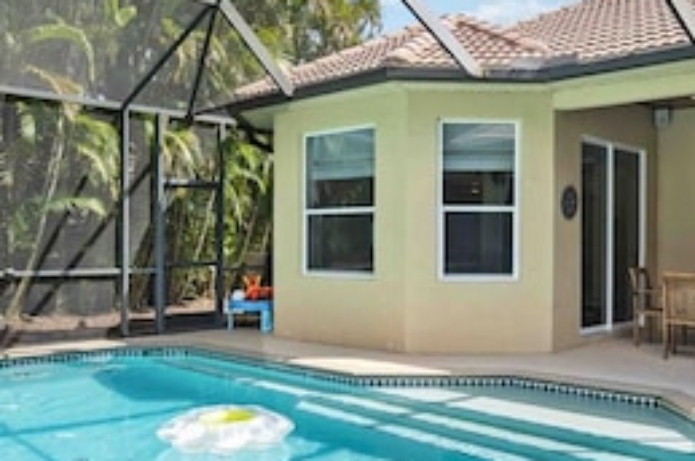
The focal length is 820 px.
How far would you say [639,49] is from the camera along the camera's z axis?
8.84 meters

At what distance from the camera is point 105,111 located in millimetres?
12652

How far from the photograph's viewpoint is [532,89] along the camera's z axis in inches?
408

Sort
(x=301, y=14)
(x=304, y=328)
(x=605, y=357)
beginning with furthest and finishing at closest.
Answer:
(x=301, y=14), (x=304, y=328), (x=605, y=357)

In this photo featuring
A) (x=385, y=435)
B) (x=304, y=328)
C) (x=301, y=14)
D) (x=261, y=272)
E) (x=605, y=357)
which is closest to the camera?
(x=385, y=435)

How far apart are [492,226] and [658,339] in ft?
9.82

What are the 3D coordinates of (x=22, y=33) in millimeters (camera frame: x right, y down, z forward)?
(-3980, -2425, 10327)

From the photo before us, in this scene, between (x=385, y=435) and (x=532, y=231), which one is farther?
(x=532, y=231)

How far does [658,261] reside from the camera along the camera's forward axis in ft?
41.1

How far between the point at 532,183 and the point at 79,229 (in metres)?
6.67

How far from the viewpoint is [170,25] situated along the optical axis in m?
11.3

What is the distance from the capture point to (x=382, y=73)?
1004cm

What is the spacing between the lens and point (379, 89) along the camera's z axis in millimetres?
10637

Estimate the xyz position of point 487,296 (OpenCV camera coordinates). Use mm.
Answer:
(1807, 849, 10442)

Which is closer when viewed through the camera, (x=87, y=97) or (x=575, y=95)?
(x=575, y=95)

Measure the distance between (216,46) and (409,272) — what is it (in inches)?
176

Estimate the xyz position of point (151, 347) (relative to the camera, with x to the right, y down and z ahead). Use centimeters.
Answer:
(-275, 166, 1172)

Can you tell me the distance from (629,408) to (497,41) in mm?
5793

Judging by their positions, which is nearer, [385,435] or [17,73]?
[385,435]

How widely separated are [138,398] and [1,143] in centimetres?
459

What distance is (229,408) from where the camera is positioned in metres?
7.97

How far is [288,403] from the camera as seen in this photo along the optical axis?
8.76m

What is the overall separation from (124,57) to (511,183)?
18.3 ft
